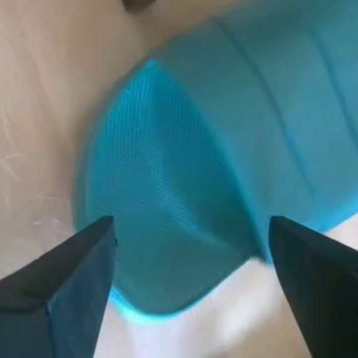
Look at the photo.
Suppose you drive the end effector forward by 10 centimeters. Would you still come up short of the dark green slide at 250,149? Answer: No.
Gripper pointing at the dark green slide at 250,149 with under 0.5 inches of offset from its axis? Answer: No.
